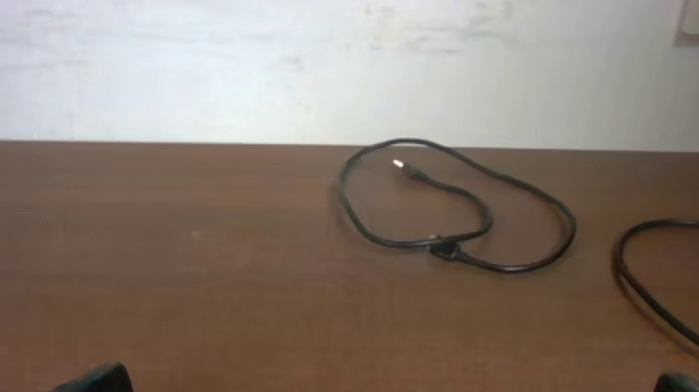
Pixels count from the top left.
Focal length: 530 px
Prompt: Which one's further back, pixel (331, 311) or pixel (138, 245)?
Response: Pixel (138, 245).

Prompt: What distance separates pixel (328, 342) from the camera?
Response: About 34.7 cm.

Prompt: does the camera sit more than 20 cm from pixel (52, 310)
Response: Yes.

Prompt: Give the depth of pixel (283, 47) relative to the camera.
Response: About 58.5 cm.

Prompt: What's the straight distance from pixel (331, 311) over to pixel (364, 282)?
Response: About 4.1 cm.

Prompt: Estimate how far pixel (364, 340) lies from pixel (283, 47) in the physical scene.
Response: About 36.0 cm.

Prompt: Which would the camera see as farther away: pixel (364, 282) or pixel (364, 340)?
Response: Pixel (364, 282).

